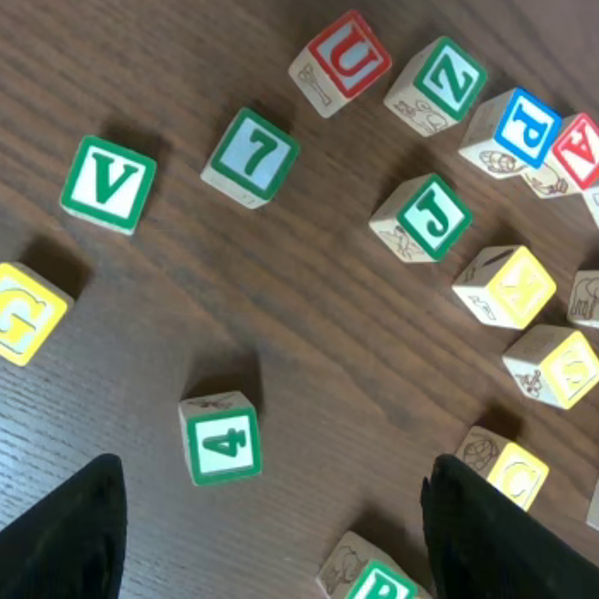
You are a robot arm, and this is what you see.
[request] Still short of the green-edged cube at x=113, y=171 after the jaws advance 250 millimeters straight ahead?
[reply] No
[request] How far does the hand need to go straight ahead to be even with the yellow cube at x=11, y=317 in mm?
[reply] 114
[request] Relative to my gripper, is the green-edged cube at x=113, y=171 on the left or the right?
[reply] left
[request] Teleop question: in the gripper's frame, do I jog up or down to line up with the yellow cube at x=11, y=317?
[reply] down
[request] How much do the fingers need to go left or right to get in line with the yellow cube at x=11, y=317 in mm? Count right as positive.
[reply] -98
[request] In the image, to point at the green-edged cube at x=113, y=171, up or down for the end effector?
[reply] up
